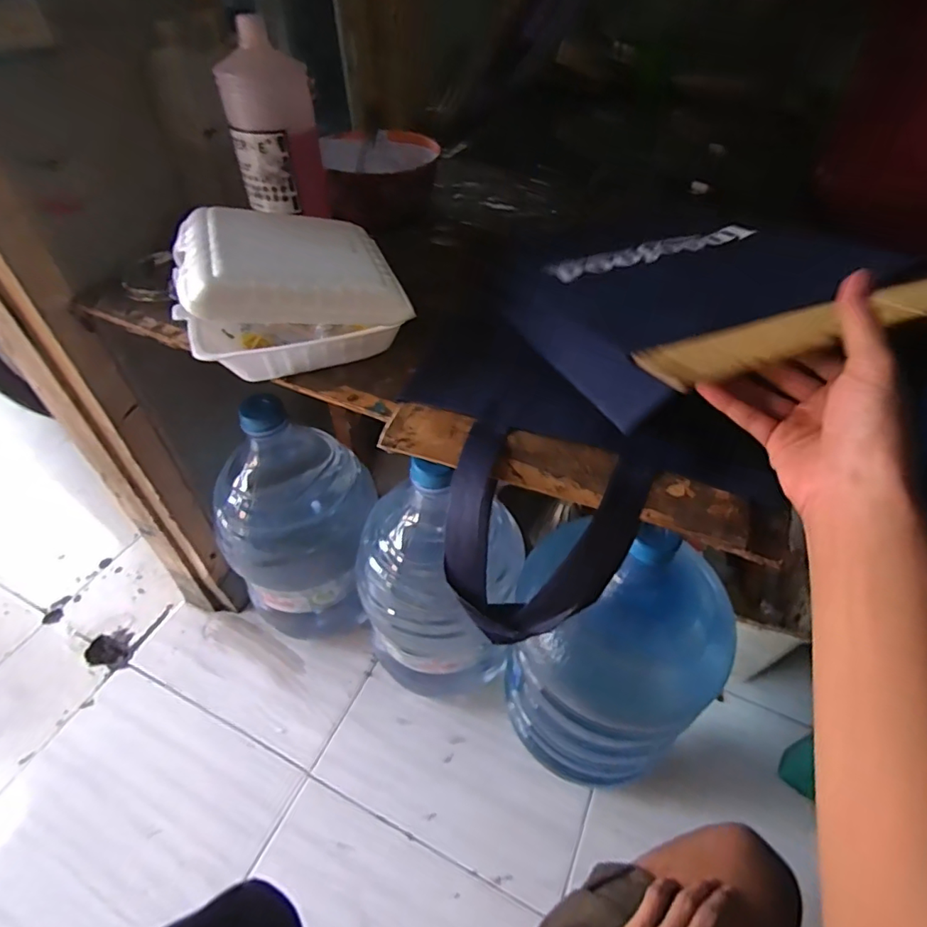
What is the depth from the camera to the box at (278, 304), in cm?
47.9
